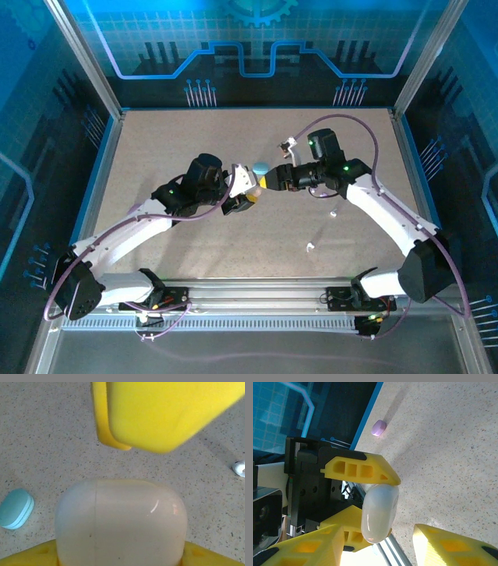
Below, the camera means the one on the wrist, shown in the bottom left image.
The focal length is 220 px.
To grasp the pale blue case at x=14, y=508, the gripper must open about 4.4 cm.
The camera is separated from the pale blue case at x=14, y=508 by 31.4 cm.
